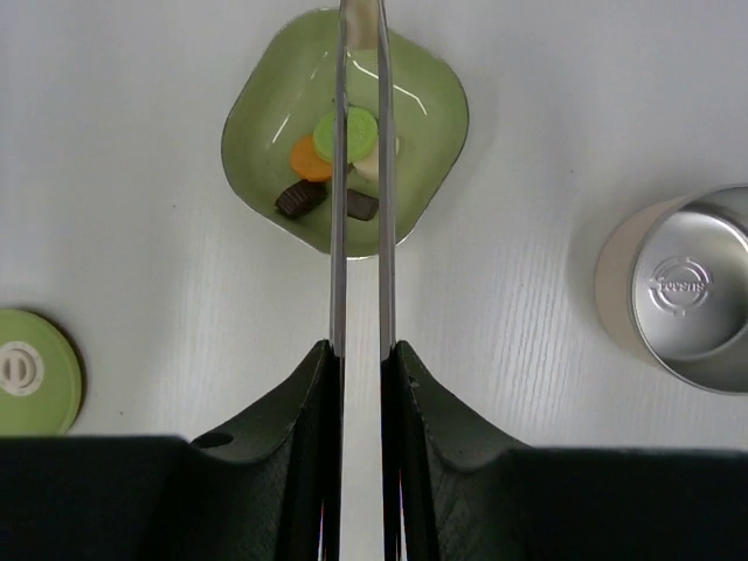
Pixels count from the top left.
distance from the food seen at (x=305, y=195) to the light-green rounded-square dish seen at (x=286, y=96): 7.4 centimetres
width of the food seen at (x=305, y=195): 2.1 centimetres
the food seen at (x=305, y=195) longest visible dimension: 3.4 centimetres
